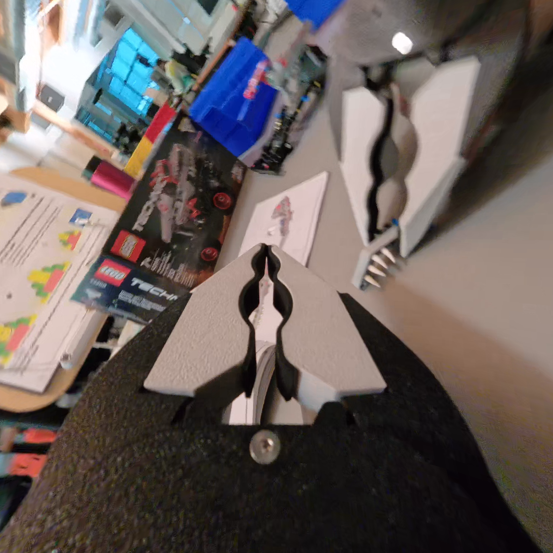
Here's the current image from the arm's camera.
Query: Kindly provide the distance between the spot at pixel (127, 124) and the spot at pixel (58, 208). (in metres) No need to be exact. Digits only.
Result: 2.30
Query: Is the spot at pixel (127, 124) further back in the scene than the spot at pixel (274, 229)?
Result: yep
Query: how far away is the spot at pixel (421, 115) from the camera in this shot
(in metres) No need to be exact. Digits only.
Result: 0.14
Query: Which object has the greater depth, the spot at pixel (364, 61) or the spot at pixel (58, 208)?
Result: spot at pixel (58, 208)
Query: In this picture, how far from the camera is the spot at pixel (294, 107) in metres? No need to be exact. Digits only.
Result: 0.36
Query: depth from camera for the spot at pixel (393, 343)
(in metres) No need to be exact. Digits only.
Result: 0.08
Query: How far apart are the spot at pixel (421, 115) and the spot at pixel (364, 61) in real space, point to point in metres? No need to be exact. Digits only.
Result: 0.05
